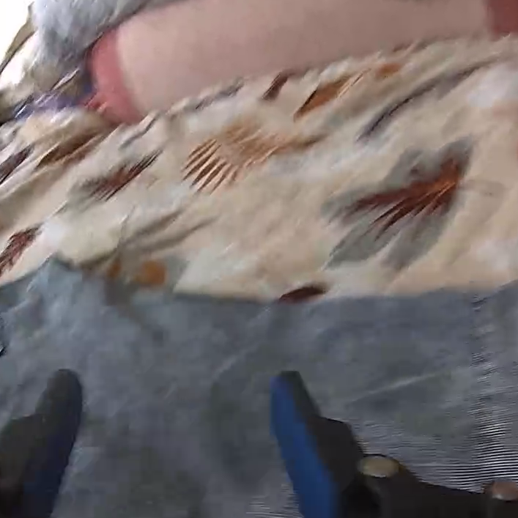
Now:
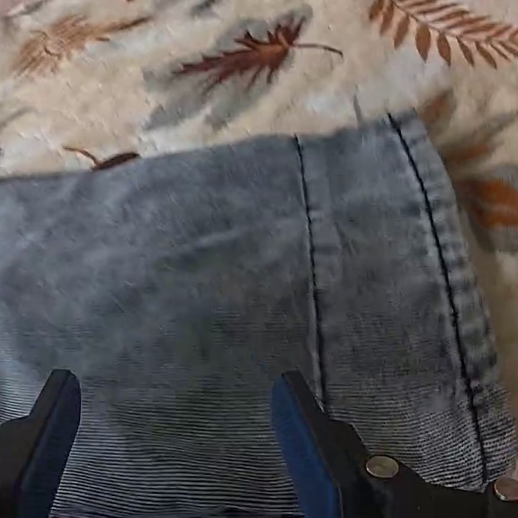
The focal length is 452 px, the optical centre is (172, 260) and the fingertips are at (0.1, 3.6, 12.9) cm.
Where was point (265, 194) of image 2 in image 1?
[447, 345]
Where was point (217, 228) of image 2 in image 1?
[406, 374]
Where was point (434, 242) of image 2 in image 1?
out of view
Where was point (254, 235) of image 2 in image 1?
[437, 382]
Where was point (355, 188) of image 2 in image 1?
out of view
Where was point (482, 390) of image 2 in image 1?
out of view
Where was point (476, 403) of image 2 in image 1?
out of view
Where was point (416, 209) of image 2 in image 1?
out of view
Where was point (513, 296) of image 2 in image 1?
out of view
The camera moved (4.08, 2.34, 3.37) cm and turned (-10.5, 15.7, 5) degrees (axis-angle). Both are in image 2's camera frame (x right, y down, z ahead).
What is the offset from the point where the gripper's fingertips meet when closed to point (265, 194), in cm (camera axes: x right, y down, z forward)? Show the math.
Match in image 1: (447, 345)
Lens distortion: too large to triangulate
Depth: about 20.2 cm
Right of the camera: about 4.3 cm
Down from the camera: about -3.1 cm
Offset = (right, down, depth) - fingertips = (4.3, -3.1, 20.2) - (0.1, 3.6, 12.9) = (4.2, -6.7, 7.3) cm
Between the fingers? no
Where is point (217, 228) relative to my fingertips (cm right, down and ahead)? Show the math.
Match in image 1: (406, 374)
Lens distortion: too large to triangulate
Depth: about 19.8 cm
Right of the camera = (x - centre x) * depth / focal length = (217 - 172) * 19.8 / 452 = 2.0 cm
Down from the camera = (y - centre y) * depth / focal length = (228 - 260) * 19.8 / 452 = -1.4 cm
Offset = (right, down, depth) - fingertips = (2.0, -1.4, 19.8) - (0.1, 3.6, 12.9) = (1.9, -5.0, 6.9) cm
Between the fingers? no
